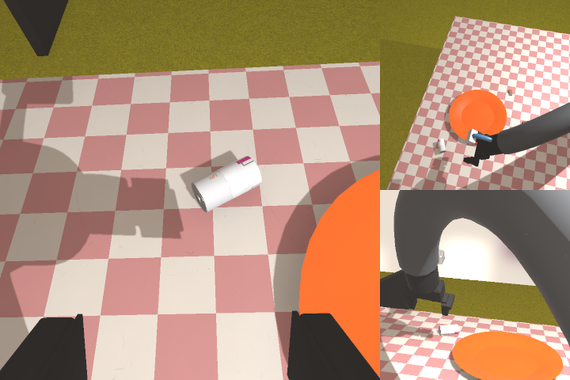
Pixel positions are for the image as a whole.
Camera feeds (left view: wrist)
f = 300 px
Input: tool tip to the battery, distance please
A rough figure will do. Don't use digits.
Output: One hundred forty-one millimetres
